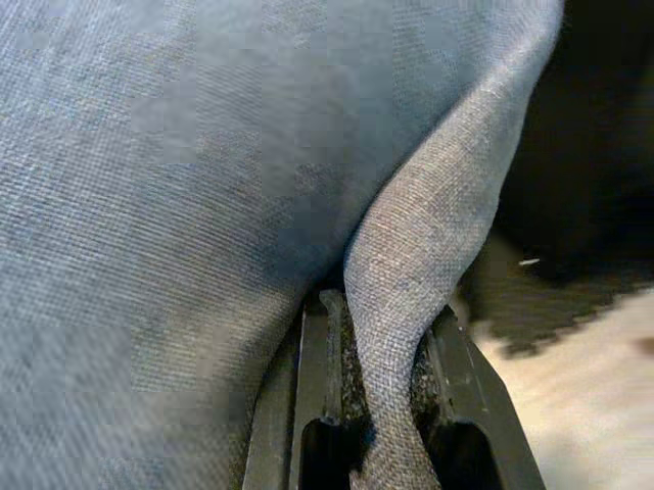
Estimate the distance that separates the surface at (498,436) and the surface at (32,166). 8.3 cm.
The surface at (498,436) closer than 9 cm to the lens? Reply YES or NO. YES.
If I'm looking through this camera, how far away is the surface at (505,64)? 10.3 cm.
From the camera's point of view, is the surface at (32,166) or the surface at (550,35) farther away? The surface at (550,35).
